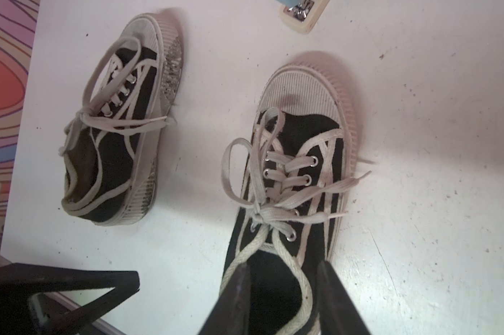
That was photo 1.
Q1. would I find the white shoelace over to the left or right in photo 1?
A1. left

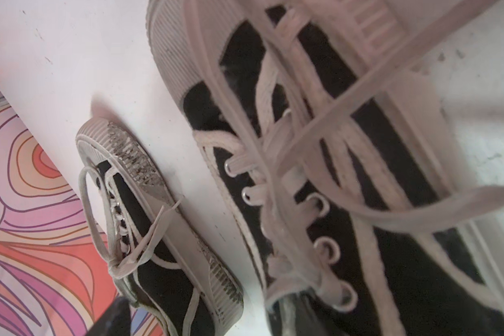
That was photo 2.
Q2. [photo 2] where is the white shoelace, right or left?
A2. left

